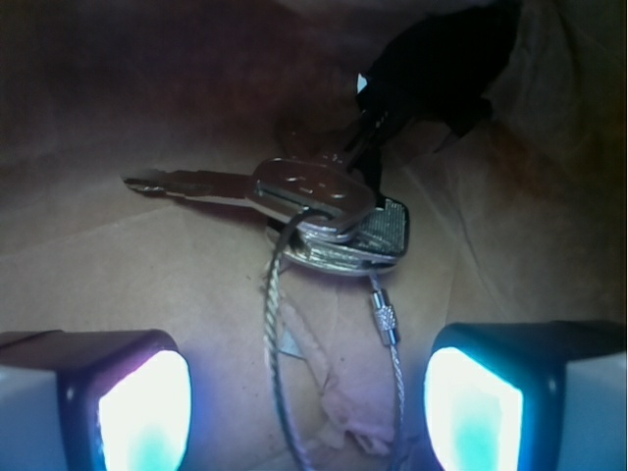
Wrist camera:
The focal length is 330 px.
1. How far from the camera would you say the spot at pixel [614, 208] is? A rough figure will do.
7cm.
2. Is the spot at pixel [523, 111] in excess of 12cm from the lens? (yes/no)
No.
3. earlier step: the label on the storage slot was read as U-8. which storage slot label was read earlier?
it was U-8
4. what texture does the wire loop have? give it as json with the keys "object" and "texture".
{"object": "wire loop", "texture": "twisted strands"}
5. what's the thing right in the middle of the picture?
it's a bunch of metal keys on a wire loop.
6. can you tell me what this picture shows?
a dim view of some keys on a twisted wire loop lying on a brownish surface, with a dark object behind them and two glowing gripper fingers at the bottom corners.
